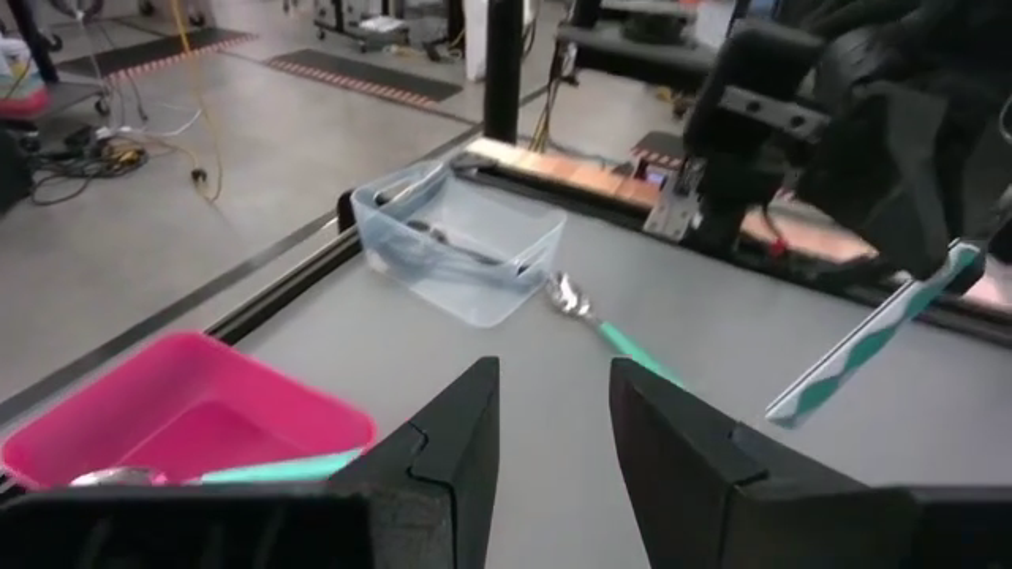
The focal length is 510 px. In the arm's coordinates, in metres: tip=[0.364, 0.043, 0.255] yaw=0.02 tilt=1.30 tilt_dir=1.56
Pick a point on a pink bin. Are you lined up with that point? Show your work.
Pink bin: at (192, 413)
Where the gripper would land if lowered straight down: below the picture
Offset right in the picture: about -0.230 m
Offset up in the picture: about 0.184 m
Picture right, in the arm's axes = (cos(yaw), sin(yaw)) = (cos(0.02), sin(0.02)) = (1.000, 0.020)
Picture up, in the arm's axes = (-sin(yaw), cos(yaw)) = (-0.020, 1.000)
Move = offset right * picture right + offset up * picture up = -0.230 * (1.000, 0.020) + 0.184 * (-0.020, 1.000) = (-0.234, 0.179) m
New position = tip + move = (0.364, 0.043) + (-0.234, 0.179) = (0.130, 0.222) m
Length of the move = sqrt((-0.234)^2 + 0.179^2) = 0.295 m
Lined up (within 0.02 m)? 0.295 >= 0.02, so no
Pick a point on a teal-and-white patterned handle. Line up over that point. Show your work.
Teal-and-white patterned handle: at (922, 290)
Where the gripper would land if lowered straight down: below the picture
Offset right in the picture: about 0.133 m
Offset up in the picture: about 0.064 m
Picture right, in the arm's axes = (cos(yaw), sin(yaw)) = (cos(0.02), sin(0.02)) = (1.000, 0.020)
Picture up, in the arm's axes = (-sin(yaw), cos(yaw)) = (-0.020, 1.000)
Move = offset right * picture right + offset up * picture up = 0.133 * (1.000, 0.020) + 0.064 * (-0.020, 1.000) = (0.132, 0.067) m
New position = tip + move = (0.364, 0.043) + (0.132, 0.067) = (0.496, 0.110) m
Length of the move = sqrt(0.132^2 + 0.067^2) = 0.148 m
Lined up before the move (within 0.02 m)? 0.148 >= 0.02, so no
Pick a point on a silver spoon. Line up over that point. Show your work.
Silver spoon: at (566, 297)
Where the gripper would land if lowered straight down: below the picture
Offset right in the picture: about 0.075 m
Offset up in the picture: about 0.360 m
Picture right, in the arm's axes = (cos(yaw), sin(yaw)) = (cos(0.02), sin(0.02)) = (1.000, 0.020)
Picture up, in the arm's axes = (-sin(yaw), cos(yaw)) = (-0.020, 1.000)
Move = offset right * picture right + offset up * picture up = 0.075 * (1.000, 0.020) + 0.360 * (-0.020, 1.000) = (0.068, 0.361) m
New position = tip + move = (0.364, 0.043) + (0.068, 0.361) = (0.432, 0.404) m
Length of the move = sqrt(0.068^2 + 0.361^2) = 0.367 m
Lined up before the move (within 0.02 m)? 0.367 >= 0.02, so no
